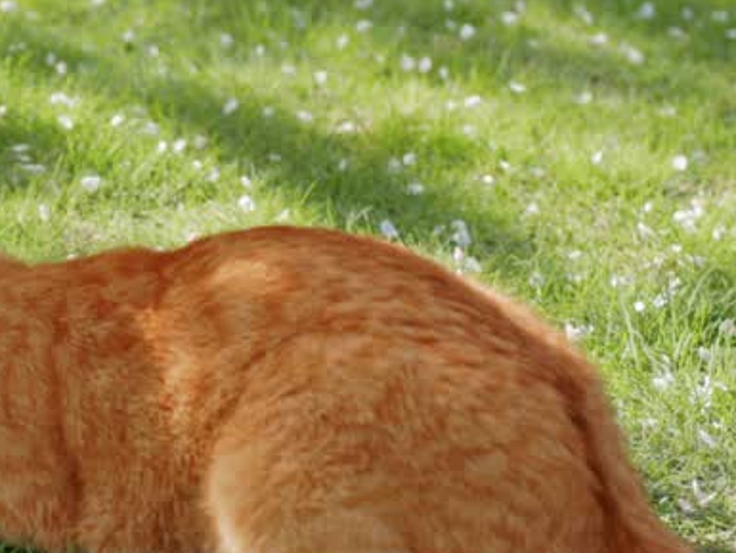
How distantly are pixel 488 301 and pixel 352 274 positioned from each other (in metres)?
0.24

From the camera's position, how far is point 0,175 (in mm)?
4417

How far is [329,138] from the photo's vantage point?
4.83 metres

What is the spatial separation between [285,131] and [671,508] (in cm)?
169

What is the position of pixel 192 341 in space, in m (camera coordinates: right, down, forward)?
(-0.30, 0.11, 3.09)

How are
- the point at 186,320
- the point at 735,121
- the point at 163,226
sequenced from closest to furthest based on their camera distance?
1. the point at 186,320
2. the point at 163,226
3. the point at 735,121

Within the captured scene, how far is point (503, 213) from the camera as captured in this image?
4.57 meters

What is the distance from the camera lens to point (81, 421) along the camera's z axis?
3120 mm

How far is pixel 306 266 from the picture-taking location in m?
3.11

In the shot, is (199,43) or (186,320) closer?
(186,320)

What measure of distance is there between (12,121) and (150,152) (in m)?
0.40

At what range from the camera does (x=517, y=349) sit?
3.00 metres

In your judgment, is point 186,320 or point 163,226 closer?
point 186,320

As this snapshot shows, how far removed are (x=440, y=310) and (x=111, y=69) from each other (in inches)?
89.6

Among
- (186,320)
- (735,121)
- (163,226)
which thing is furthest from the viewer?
(735,121)

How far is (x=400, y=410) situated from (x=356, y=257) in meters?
0.36

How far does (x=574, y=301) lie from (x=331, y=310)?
1317mm

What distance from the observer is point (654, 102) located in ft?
17.4

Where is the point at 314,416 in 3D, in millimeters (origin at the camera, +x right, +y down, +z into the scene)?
(-88, 222, 2913)

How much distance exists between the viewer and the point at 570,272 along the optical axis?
4.33 metres

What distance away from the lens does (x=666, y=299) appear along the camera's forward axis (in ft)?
13.8

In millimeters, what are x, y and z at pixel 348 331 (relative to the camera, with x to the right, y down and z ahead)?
(-34, 89, 2970)
